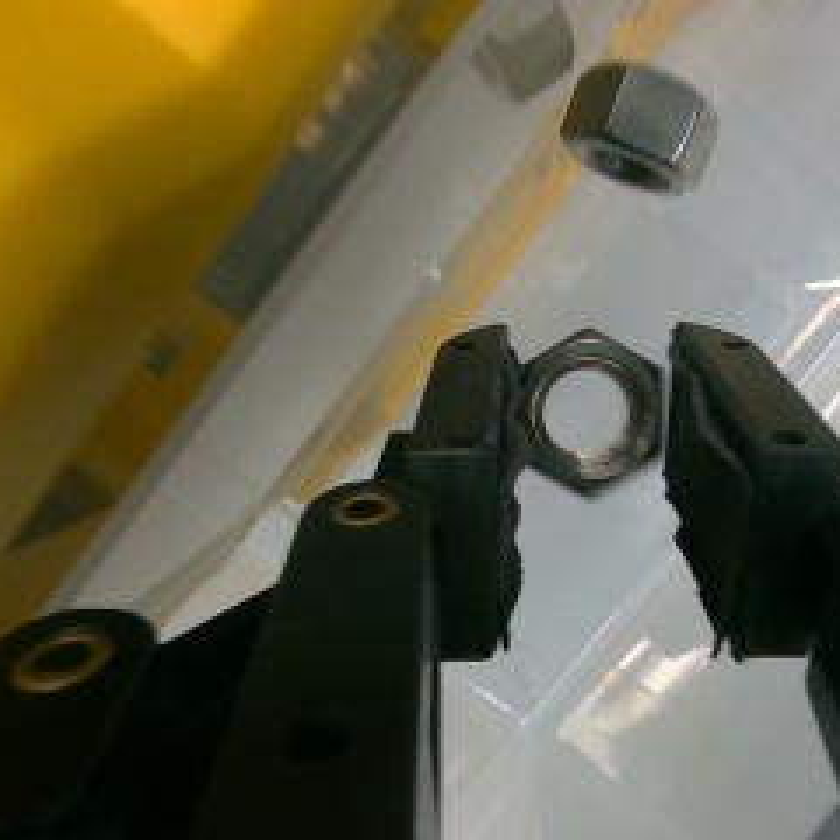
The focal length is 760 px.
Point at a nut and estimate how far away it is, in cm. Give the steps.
Pixel: (638, 131)
Endpoints: (572, 98), (708, 153)
Apparent span = √((708 − 572)² + (153 − 98)²) = 147 px
Real span ≈ 2.2 cm
Distance from the camera = focal length × real span / apparent span = 760 × 2.2 / 147 = 11.4 cm
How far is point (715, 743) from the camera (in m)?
0.38
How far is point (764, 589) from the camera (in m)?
0.08
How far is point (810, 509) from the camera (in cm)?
8.1
